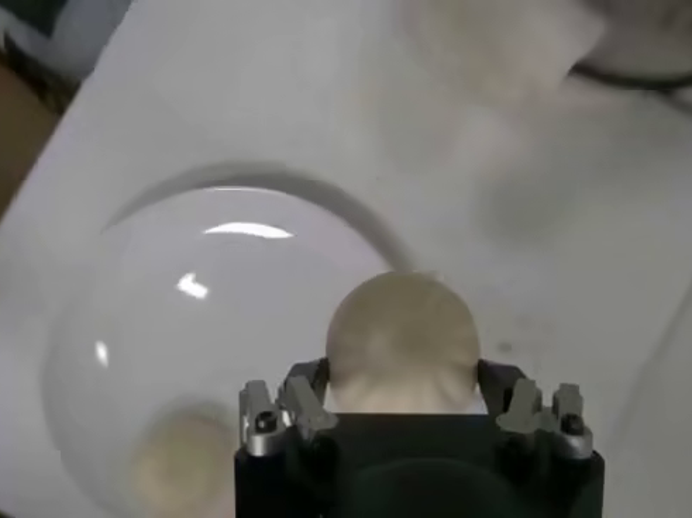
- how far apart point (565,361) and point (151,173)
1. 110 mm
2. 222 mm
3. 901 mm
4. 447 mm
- 4.
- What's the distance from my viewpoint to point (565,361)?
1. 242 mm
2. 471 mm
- 2.
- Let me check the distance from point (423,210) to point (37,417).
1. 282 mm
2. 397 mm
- 2.
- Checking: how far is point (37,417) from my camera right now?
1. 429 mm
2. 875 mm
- 1.
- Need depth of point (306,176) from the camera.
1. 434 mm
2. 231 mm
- 1.
